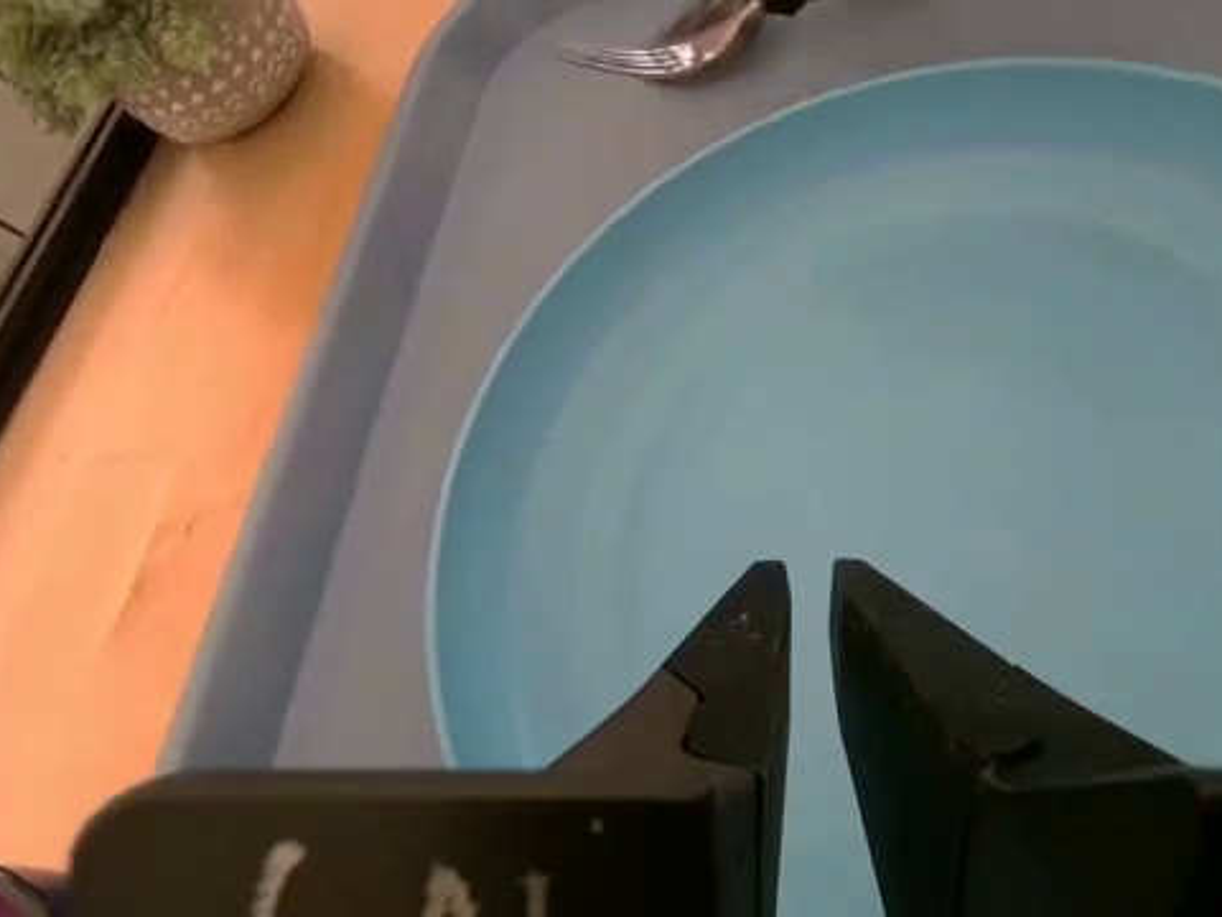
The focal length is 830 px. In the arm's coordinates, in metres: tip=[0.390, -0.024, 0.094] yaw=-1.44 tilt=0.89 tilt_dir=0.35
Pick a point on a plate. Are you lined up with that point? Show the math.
Plate: at (1029, 436)
Going straight down, the gripper lands at: (883, 742)
Offset right in the picture ≈ 0.044 m
Offset up in the picture ≈ 0.071 m
Picture right, in the arm's axes = (cos(yaw), sin(yaw)) = (cos(-1.44), sin(-1.44)) = (0.130, -0.991)
Picture up, in the arm's axes = (-sin(yaw), cos(yaw)) = (0.991, 0.130)
Move = offset right × picture right + offset up × picture up = 0.044 × (0.130, -0.991) + 0.071 × (0.991, 0.130) = (0.076, -0.034) m
Goal = tip + move = (0.390, -0.024) + (0.076, -0.034) = (0.466, -0.058) m
Distance to move = √(0.076² + (-0.034)²) = 0.083 m
Lined up (within 0.02 m)? 0.083 ≥ 0.02, so no
